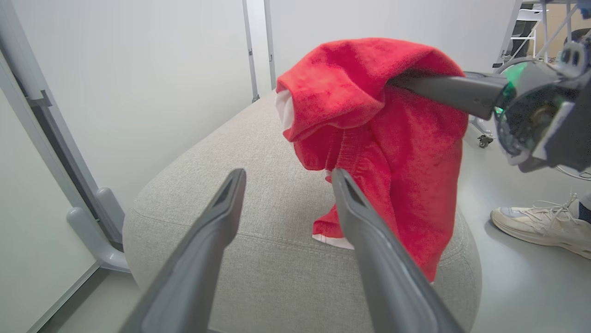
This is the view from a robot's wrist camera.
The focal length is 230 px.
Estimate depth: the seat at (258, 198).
It's roughly 32.8 cm from the lens.

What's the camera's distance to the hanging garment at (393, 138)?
Somewhere near 18.3 cm.

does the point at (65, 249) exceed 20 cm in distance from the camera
Yep.

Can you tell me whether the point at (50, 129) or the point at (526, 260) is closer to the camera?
the point at (50, 129)

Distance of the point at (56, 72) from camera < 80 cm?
Yep.

